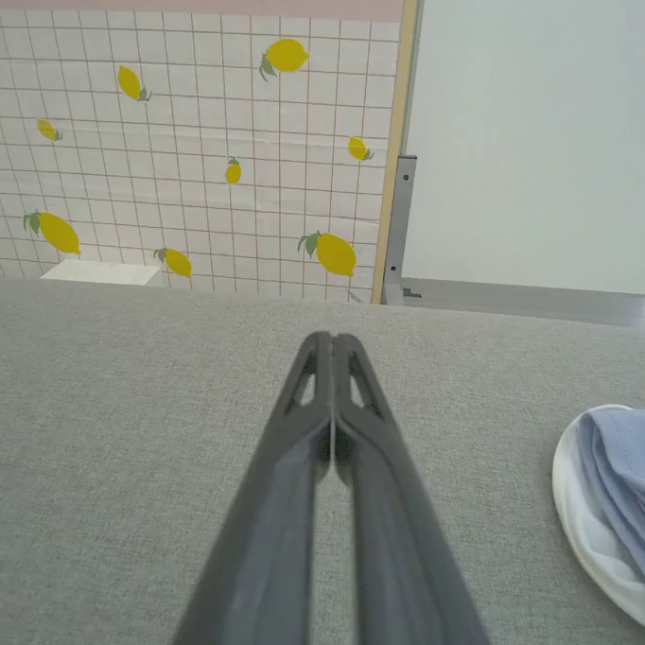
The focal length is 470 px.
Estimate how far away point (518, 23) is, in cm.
87.8
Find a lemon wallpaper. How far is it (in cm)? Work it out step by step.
Pixel: (24, 140)
Edge pixels: (71, 10), (73, 258)
Size in pixels = sqrt((73 - 71)**2 + (258 - 10)**2) = 248 px
Actual size ~ 48.0 cm
Depth = focal length * actual size / size in pixels = 470 * 48.0 / 248 = 91.0 cm
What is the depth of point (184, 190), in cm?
92.3
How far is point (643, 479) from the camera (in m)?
0.224
